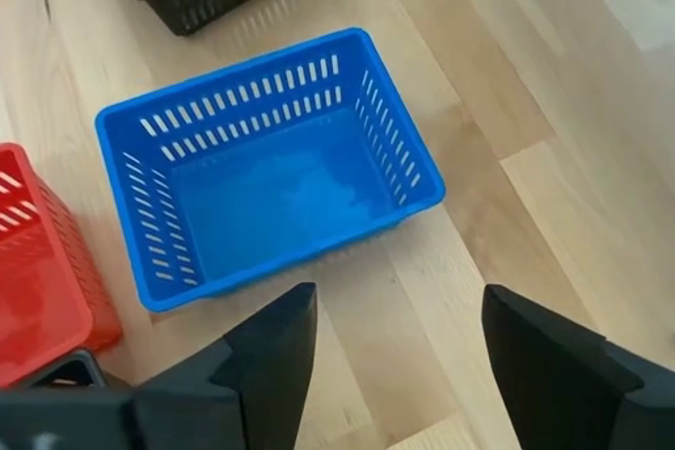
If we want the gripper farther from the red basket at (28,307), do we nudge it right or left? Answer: right
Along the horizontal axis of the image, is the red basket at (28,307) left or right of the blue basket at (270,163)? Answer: left
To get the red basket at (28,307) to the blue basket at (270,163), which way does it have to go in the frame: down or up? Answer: up
